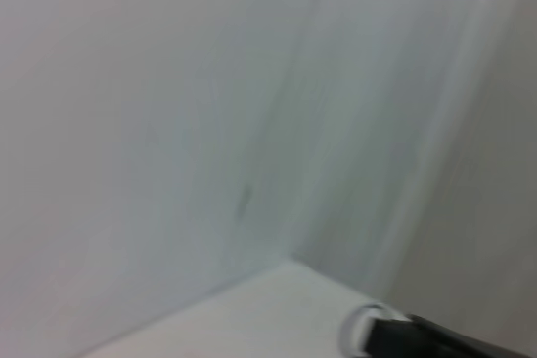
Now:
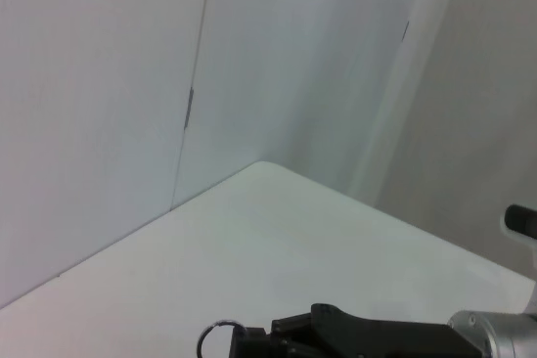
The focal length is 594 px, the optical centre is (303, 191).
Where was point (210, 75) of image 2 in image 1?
[267, 175]
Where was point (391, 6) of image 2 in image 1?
[408, 139]
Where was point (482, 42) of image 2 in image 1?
[483, 180]
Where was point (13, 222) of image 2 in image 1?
[104, 279]
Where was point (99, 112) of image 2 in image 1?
[185, 193]
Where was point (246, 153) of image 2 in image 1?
[280, 252]
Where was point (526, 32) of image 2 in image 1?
[523, 174]
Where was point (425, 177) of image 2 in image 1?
[427, 302]
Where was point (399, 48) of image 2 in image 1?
[410, 177]
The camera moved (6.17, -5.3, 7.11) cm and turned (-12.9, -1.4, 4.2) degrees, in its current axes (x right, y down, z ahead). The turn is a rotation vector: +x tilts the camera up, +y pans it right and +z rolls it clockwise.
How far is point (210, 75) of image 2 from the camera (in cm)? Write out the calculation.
Match in image 1: (267, 175)
Lens distortion: small
With the camera's turn undone = (267, 175) rotated by (12.9, 1.4, -4.2) degrees = (275, 41)
Shift in x = 275 - 210 = 65 px
Pixels from centre = 275 - 303 = -28 px
Depth = (focal length · move right - pixels from centre · move ahead) / shift = (594 · 6.17 - (-28) · 7.11) / 65 = (3664.98 - (-199.08)) / 65 = 3864.06 / 65 = 59.4 cm
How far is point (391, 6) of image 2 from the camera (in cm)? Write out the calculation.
Match in image 1: (408, 139)
Lens distortion: small
With the camera's turn undone = (408, 139) rotated by (12.9, 1.4, -4.2) degrees = (419, -10)
Shift in x = 419 - 391 = 28 px
Pixels from centre = 419 - 303 = 116 px
Depth = (focal length · move right - pixels from centre · move ahead) / shift = (594 · 6.17 - 116 · 7.11) / 28 = (3664.98 - 824.76) / 28 = 2840.22 / 28 = 101.4 cm
